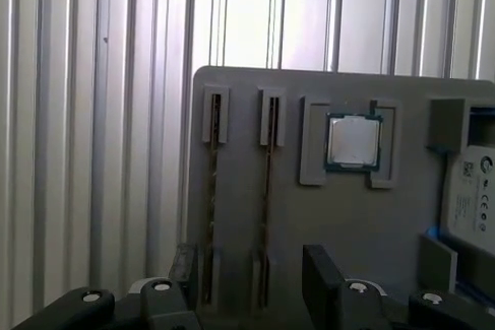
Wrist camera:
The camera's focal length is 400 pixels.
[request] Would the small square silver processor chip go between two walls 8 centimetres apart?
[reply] yes
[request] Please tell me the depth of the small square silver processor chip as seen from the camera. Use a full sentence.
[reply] The camera sees the small square silver processor chip at a depth of 25.8 centimetres.
